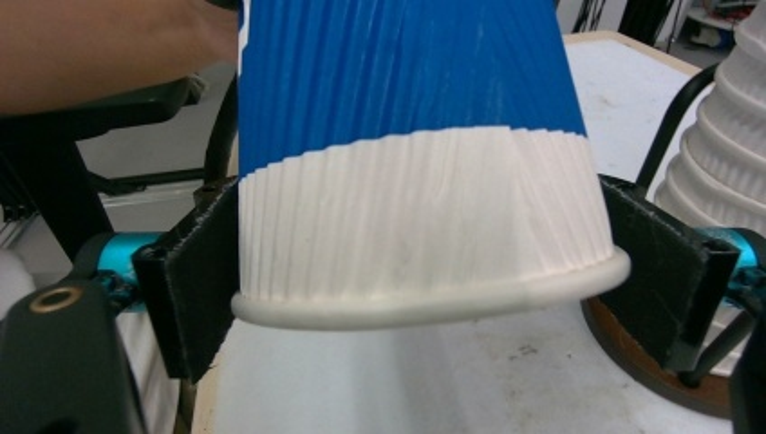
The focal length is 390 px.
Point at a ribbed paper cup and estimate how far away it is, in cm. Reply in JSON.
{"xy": [423, 210], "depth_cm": 6.3}
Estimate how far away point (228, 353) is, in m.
0.216
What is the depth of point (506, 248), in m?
0.064
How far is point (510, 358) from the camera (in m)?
0.204
